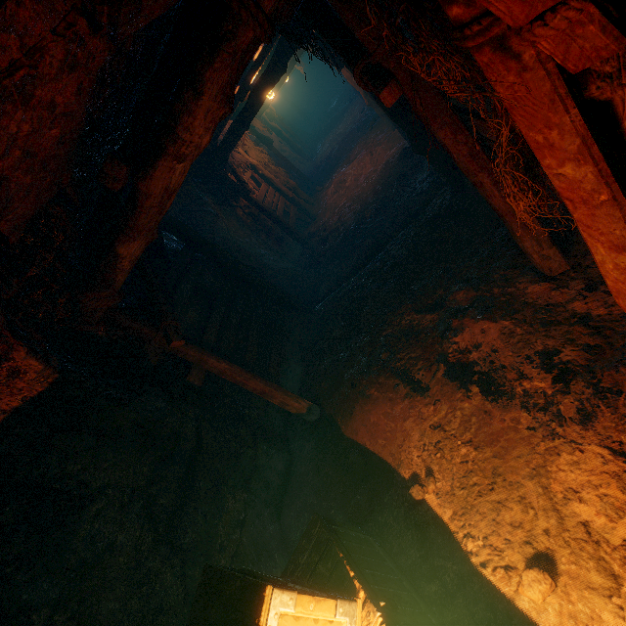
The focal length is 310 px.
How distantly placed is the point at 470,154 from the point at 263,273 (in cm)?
586

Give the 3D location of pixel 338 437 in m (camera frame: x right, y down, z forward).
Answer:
(0.40, 1.94, 4.86)

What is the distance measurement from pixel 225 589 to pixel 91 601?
5.11 ft

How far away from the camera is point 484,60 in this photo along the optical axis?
3.87ft

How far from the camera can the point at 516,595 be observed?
7.82ft

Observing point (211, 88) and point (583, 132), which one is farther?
point (211, 88)

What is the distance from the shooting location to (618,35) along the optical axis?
0.99 m

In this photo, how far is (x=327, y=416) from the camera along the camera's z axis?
5453 mm

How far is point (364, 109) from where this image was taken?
15320 millimetres

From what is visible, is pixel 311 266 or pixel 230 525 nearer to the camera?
pixel 230 525

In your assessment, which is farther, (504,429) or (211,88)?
(504,429)

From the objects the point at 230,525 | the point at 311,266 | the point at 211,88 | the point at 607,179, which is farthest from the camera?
the point at 311,266

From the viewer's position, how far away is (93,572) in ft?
9.57

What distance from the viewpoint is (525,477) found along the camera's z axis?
2.84 metres

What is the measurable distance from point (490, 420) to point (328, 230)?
791cm

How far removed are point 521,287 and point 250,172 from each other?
10418mm

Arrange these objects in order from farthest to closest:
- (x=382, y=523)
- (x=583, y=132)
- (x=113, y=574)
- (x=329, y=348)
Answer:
(x=329, y=348), (x=382, y=523), (x=113, y=574), (x=583, y=132)

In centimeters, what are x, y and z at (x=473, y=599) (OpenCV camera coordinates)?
(130, 232, 253)

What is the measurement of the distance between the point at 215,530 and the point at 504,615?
3.23 meters

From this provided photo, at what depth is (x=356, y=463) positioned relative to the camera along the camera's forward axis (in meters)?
4.24

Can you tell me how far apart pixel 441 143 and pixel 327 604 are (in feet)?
12.5

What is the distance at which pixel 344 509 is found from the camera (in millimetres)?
4215

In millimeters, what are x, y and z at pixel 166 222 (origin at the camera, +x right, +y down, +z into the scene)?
(-2794, -1729, 5980)
